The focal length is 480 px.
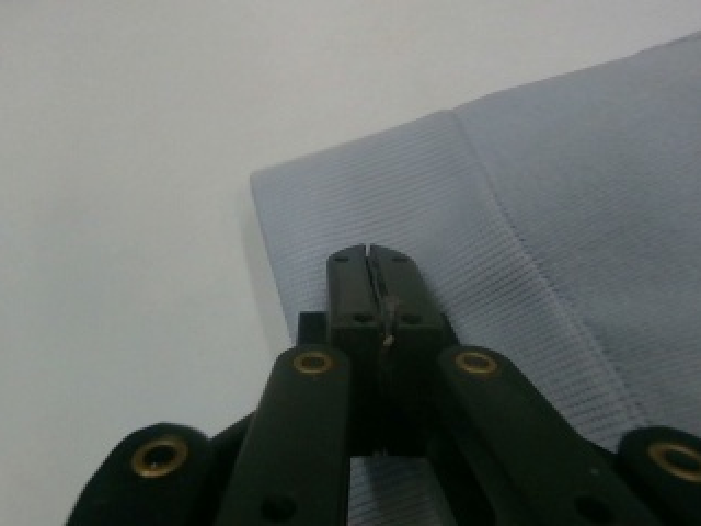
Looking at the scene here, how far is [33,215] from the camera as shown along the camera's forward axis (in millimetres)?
145

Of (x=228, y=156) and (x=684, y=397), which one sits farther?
(x=228, y=156)

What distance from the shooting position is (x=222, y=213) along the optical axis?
0.141 m

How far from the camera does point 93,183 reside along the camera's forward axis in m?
0.149

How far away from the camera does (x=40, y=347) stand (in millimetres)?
126

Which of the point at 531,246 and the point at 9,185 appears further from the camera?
the point at 9,185

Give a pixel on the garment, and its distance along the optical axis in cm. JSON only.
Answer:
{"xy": [623, 198], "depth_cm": 11.1}

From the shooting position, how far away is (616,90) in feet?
0.452

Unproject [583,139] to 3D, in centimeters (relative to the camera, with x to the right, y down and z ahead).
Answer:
(5.9, -3.2, 12.5)

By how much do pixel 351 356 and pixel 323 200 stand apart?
0.183 ft

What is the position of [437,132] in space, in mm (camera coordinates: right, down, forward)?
(24, -36, 133)

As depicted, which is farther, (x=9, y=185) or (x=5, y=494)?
(x=9, y=185)

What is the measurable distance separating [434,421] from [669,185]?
8.0 centimetres

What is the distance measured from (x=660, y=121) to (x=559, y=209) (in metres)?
0.043

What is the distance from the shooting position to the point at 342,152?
135 millimetres

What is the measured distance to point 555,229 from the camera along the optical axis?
0.107 meters

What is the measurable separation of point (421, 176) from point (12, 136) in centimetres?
14.4

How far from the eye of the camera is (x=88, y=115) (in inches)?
6.36
